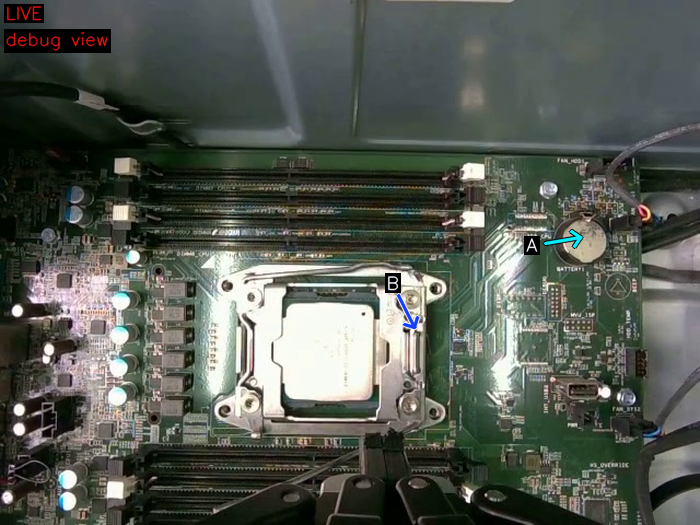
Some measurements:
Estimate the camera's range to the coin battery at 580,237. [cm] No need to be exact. 19 centimeters
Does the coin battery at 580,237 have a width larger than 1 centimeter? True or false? True
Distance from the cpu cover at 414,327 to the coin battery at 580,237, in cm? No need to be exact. 8 centimeters
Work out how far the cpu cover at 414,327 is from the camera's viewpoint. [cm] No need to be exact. 19 centimeters
